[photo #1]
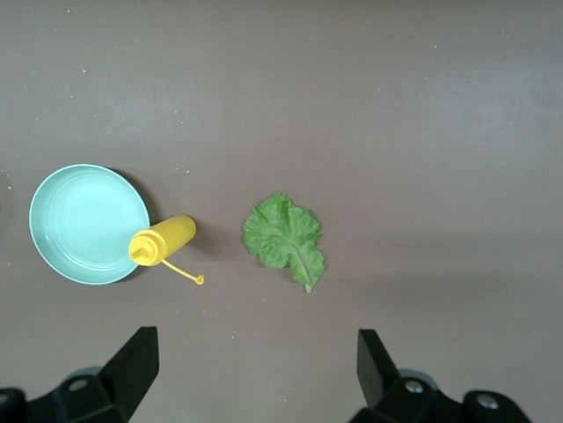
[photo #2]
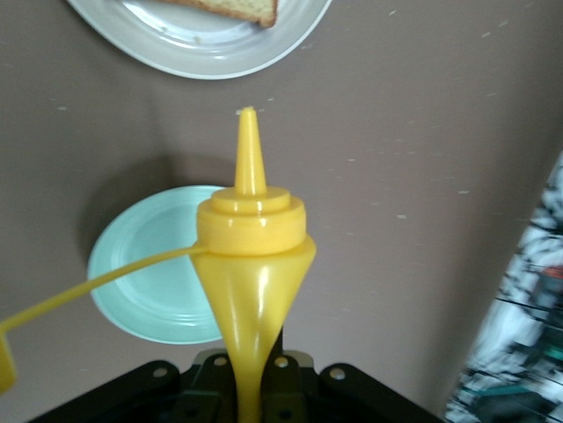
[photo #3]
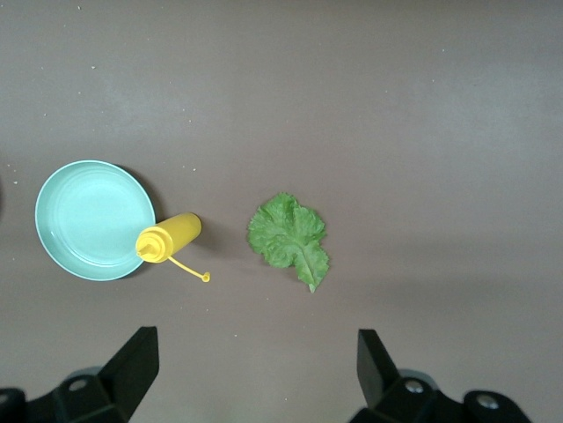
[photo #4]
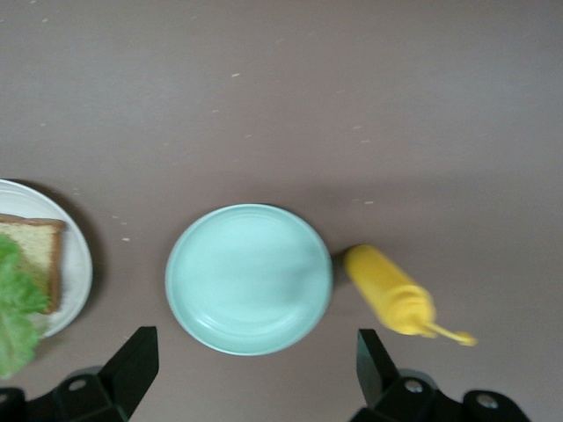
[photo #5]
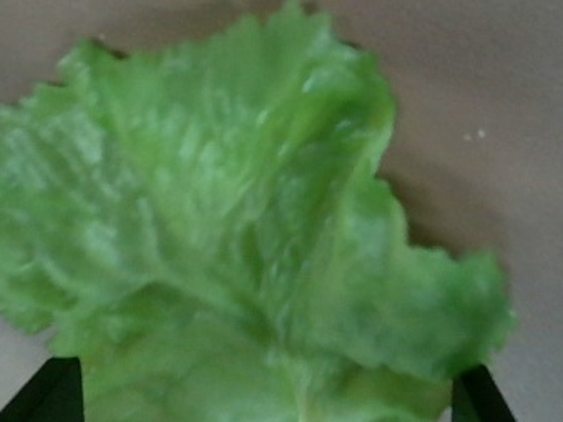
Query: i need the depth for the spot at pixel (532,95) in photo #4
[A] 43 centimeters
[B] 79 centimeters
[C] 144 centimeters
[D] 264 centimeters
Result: A
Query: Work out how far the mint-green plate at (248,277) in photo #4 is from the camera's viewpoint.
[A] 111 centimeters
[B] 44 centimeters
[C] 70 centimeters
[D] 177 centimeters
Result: B
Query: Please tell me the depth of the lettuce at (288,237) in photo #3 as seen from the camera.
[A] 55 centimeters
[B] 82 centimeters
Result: A
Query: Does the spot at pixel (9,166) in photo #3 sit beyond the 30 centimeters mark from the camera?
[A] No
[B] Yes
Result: B
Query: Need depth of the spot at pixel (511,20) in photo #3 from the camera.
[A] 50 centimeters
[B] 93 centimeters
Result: A
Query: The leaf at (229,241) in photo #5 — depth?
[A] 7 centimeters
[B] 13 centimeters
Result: B
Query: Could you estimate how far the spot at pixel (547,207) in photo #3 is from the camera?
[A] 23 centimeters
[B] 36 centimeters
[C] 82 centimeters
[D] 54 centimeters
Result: D
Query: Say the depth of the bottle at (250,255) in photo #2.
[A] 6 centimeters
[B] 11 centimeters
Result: B
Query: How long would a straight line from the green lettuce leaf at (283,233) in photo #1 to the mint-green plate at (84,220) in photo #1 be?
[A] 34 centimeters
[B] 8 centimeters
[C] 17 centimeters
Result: A
